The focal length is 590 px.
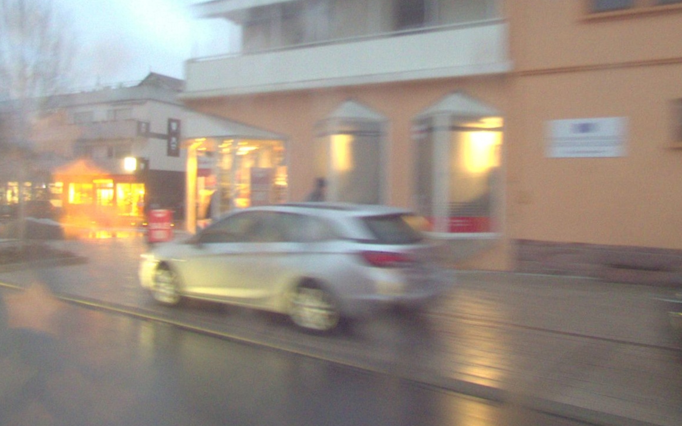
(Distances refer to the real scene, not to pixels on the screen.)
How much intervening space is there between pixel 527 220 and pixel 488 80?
2809 millimetres

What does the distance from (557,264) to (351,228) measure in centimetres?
629

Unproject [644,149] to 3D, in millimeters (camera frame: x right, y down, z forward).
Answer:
(5332, -1105, 10729)

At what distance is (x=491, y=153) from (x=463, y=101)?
1.13 meters

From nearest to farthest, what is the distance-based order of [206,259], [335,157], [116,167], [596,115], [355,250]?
[355,250]
[206,259]
[596,115]
[335,157]
[116,167]

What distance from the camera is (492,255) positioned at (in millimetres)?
11892

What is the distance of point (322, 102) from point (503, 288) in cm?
558

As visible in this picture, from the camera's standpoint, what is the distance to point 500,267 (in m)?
11.8

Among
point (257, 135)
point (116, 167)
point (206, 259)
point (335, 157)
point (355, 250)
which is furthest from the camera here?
point (116, 167)

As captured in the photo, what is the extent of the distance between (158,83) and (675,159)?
1836 inches

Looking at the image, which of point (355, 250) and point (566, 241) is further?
point (566, 241)

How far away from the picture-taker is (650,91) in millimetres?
10660

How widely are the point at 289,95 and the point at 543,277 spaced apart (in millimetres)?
6869

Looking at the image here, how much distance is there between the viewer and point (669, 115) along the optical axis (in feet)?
34.6

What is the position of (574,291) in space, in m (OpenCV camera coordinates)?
(4.29, 1.41, 11.27)

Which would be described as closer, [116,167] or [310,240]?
[310,240]

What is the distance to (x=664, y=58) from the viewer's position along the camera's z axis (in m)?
10.5

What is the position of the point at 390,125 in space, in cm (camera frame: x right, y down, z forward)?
(105, -185, 1277)

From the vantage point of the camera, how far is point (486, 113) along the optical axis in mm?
11667

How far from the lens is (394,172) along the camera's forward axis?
503 inches

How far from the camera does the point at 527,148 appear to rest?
38.0ft

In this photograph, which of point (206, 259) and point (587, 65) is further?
point (587, 65)

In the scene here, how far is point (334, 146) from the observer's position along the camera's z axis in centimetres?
1233
